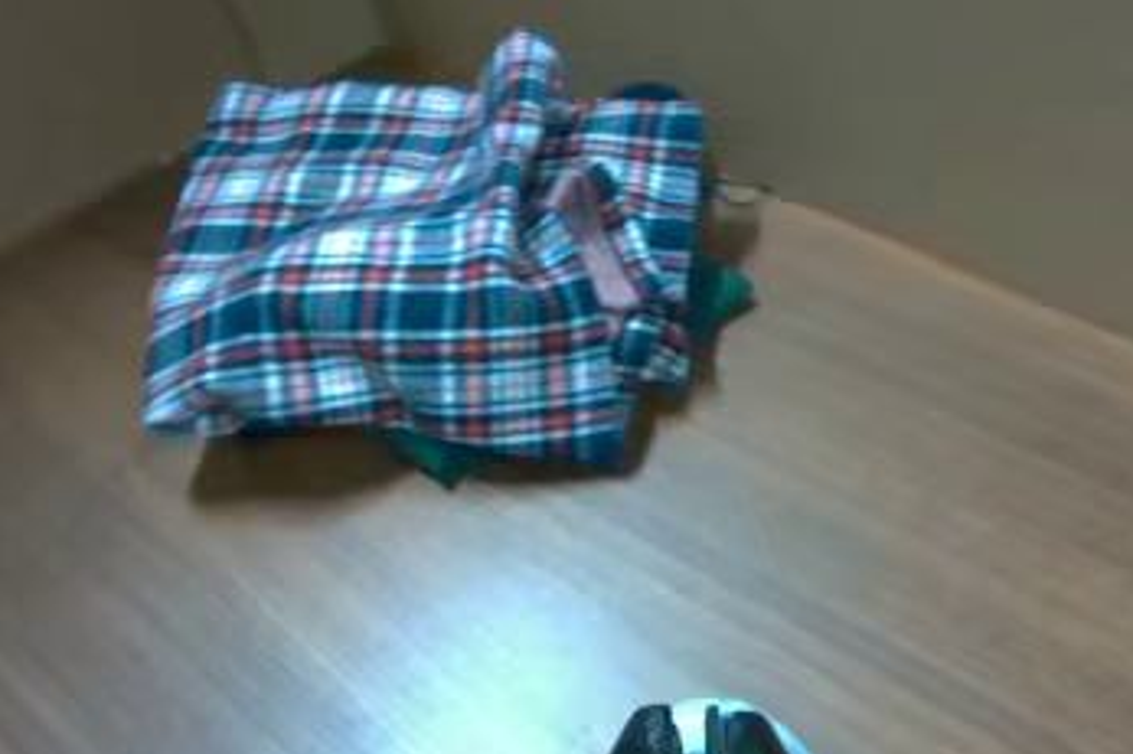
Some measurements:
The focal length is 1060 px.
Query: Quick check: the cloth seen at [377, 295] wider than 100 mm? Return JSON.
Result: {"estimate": true}
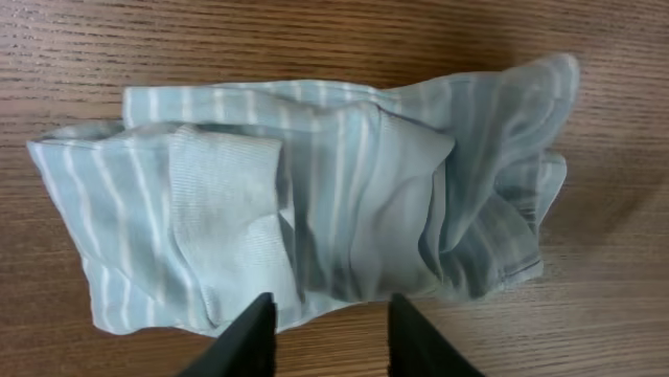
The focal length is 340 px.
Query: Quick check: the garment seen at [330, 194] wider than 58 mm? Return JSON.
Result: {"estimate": true}
